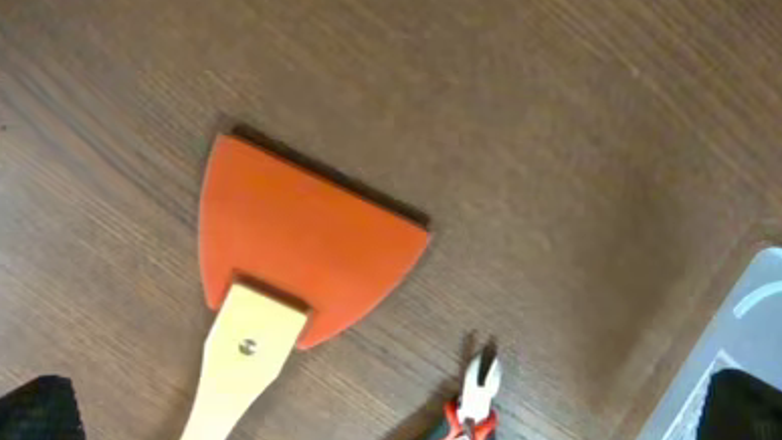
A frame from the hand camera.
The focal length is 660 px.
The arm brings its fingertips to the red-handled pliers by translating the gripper 3.3 centimetres to the right, 15.8 centimetres down and 14.6 centimetres forward.
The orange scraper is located 18.5 centimetres from the end effector's fingertips.
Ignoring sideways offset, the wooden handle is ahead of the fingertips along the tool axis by 14.8 centimetres.
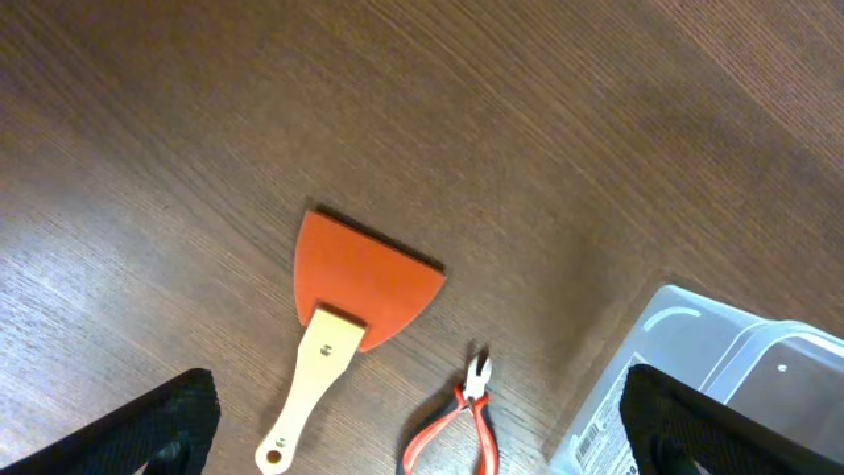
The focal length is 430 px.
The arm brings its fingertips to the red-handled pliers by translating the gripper 3.3 centimetres to the right, 15.7 centimetres down and 14.5 centimetres forward.
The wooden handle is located 19.1 centimetres from the end effector's fingertips.
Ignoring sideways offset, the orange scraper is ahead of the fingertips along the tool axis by 16.4 centimetres.
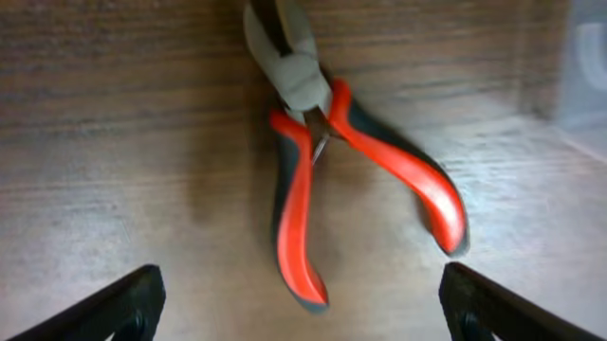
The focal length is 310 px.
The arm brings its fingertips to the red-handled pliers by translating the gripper 0.5 centimetres to the left, 6.7 centimetres up and 1.5 centimetres forward.
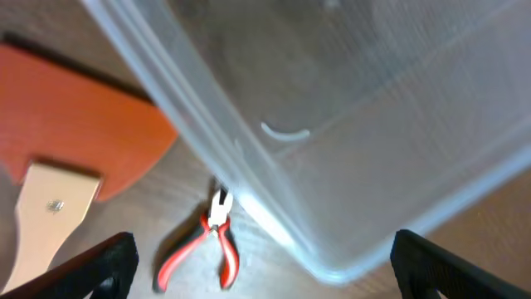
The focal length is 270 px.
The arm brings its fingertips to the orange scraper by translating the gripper 10.4 centimetres to the left, 1.8 centimetres up and 7.0 centimetres forward.
